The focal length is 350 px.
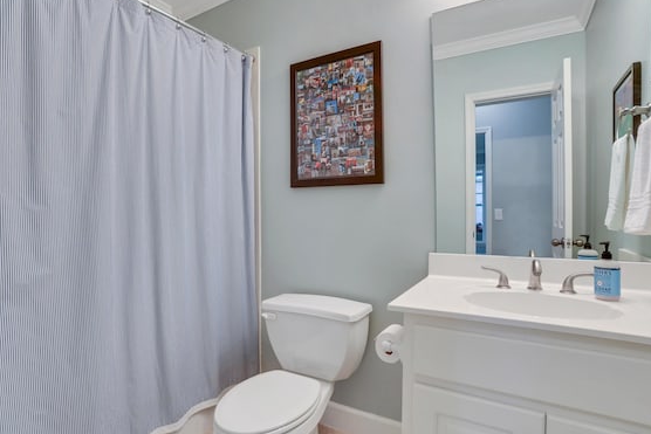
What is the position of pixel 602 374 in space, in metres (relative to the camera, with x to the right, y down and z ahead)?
(0.66, 0.38, 0.85)

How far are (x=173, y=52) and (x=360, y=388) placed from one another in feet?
5.97

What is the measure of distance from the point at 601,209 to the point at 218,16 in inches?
88.3

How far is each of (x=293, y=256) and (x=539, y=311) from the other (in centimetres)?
114

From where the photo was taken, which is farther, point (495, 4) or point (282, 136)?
point (282, 136)

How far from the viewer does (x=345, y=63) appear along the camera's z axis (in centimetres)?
170

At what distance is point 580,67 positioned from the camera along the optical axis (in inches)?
51.2

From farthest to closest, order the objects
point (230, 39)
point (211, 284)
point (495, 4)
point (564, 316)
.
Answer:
point (230, 39), point (211, 284), point (495, 4), point (564, 316)

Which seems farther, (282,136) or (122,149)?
(282,136)

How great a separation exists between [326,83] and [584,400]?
5.13 ft

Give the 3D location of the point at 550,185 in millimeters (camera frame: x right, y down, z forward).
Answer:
(870, -123, 1364)

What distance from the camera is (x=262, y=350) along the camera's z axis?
6.60 ft

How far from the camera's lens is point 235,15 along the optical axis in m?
2.06

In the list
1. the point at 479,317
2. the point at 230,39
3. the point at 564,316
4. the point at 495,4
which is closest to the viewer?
the point at 479,317

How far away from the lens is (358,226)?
66.6 inches

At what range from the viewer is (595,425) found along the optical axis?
0.87 meters

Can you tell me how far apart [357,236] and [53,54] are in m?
1.37

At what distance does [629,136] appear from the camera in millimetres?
1187

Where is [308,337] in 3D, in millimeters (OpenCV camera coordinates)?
(-79, 548, 1574)

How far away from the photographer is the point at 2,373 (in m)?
1.02

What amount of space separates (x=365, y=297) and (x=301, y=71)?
47.6 inches

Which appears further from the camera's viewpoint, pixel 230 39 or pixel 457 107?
pixel 230 39

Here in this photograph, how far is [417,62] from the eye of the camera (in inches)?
60.9
